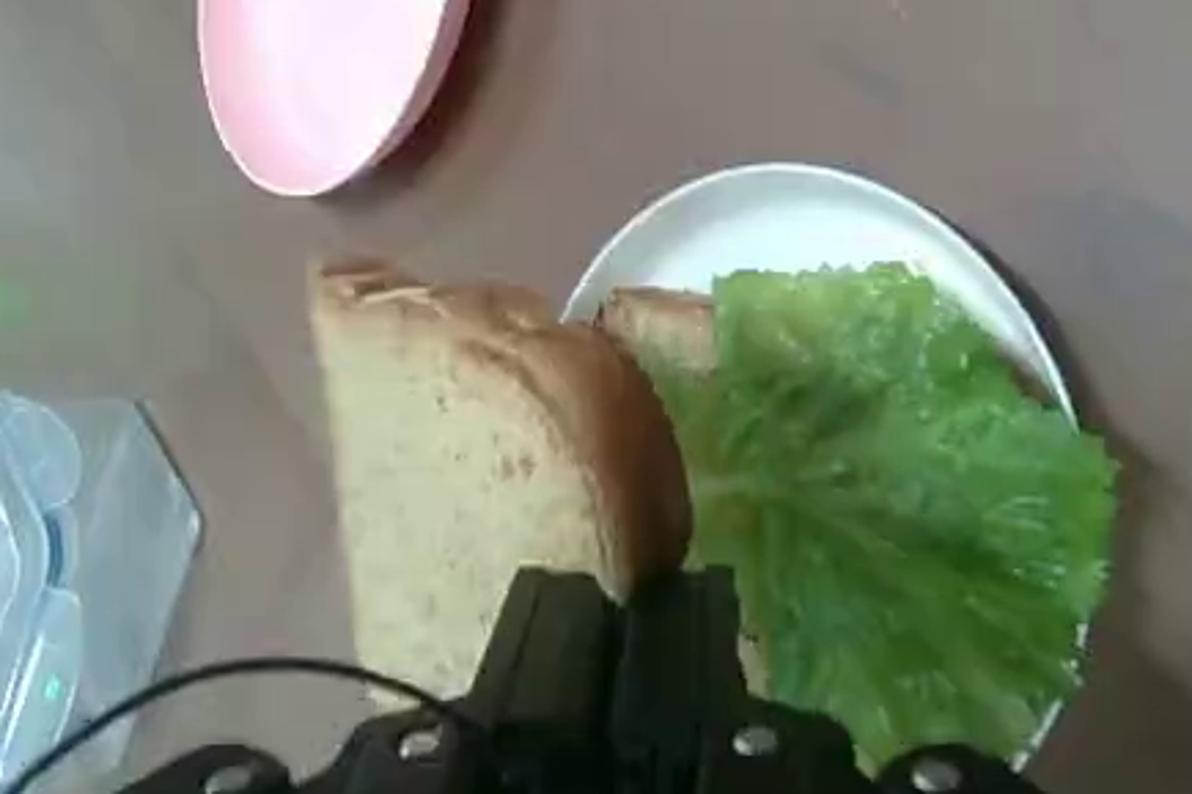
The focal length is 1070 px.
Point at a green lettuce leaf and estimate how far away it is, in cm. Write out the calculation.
Pixel: (891, 490)
Endpoints: (711, 348), (1066, 696)
Apparent size = sqrt((1066 - 711)^2 + (696 - 348)^2) = 497 px
True size: about 11.6 cm
Depth = focal length * true size / apparent size = 1070 * 11.6 / 497 = 25.0 cm
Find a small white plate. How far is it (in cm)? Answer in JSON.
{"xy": [863, 207], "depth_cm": 27.7}
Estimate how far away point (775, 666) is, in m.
0.25
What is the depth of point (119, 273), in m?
0.62
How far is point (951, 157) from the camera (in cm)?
27.8
